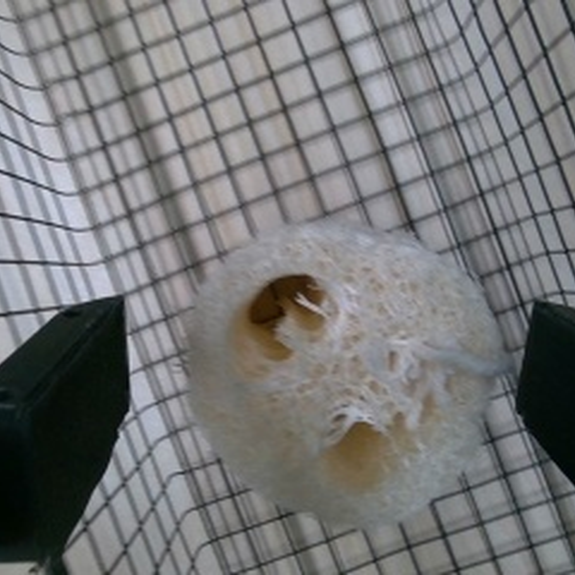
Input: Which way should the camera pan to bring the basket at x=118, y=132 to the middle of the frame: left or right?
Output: left
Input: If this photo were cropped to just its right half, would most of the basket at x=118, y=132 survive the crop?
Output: no
